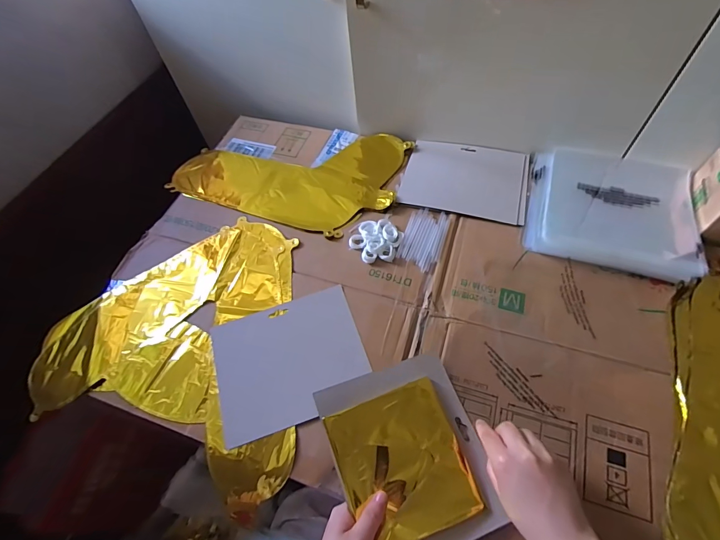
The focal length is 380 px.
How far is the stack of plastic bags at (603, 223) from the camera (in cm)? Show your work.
Opposite edges: (527, 202), (699, 232)
Actual size ≈ 26.6 cm
Size in pixels = √((699 - 527)² + (232 - 202)²) = 175 px
Depth = focal length · actual size / size in pixels = 380 · 26.6 / 175 = 57.8 cm
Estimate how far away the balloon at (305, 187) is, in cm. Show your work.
Opposite edges: (166, 187), (403, 164)
Actual size ≈ 43.1 cm
Size in pixels = √((403 - 166)² + (187 - 164)²) = 238 px
Depth = focal length · actual size / size in pixels = 380 · 43.1 / 238 = 68.8 cm
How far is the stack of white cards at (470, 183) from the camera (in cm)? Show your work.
Opposite edges: (404, 170), (527, 191)
Actual size ≈ 21.3 cm
Size in pixels = √((527 - 404)² + (191 - 170)²) = 125 px
Depth = focal length · actual size / size in pixels = 380 · 21.3 / 125 = 64.8 cm
